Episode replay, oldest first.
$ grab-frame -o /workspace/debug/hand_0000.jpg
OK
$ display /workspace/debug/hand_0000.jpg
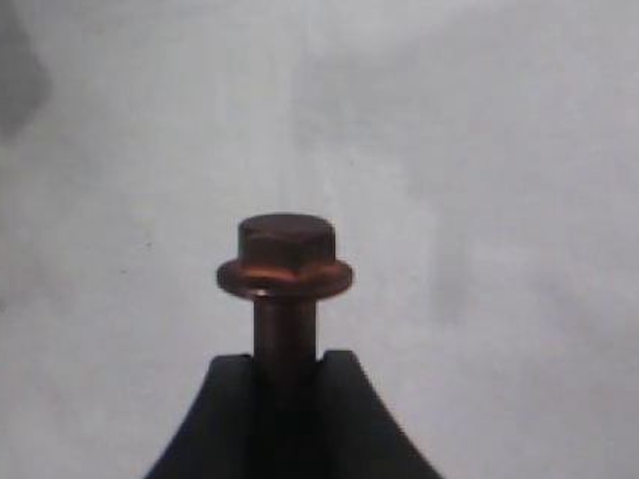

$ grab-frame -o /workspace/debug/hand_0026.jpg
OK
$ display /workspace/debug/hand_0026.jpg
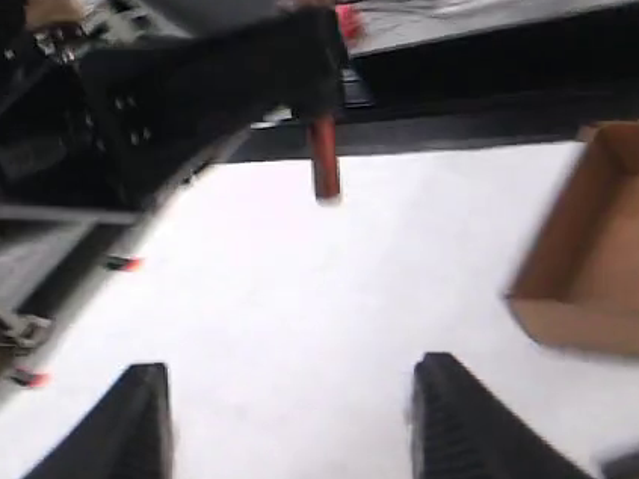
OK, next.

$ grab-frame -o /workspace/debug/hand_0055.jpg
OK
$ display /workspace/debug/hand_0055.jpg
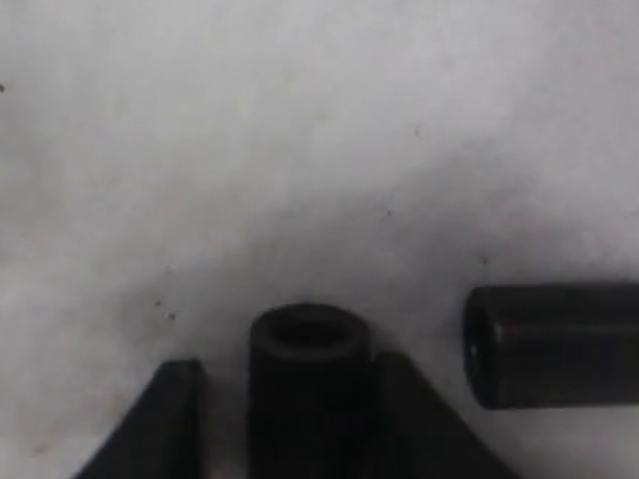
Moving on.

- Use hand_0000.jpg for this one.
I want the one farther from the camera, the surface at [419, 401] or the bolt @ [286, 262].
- The surface at [419, 401] is the farther one.
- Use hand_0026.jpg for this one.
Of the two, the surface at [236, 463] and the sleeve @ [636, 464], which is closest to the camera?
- The nearer one is the sleeve @ [636, 464].
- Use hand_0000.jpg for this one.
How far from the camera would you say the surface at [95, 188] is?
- 21.9 centimeters or so.
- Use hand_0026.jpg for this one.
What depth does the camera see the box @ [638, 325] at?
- It's 41.9 centimeters away.
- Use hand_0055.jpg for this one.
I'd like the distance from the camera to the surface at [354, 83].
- Its depth is about 10.5 centimeters.
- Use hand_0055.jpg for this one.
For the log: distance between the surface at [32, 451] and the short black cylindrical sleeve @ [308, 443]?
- Looks like 4.6 centimeters.
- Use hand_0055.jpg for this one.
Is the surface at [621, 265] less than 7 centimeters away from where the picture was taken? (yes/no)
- no
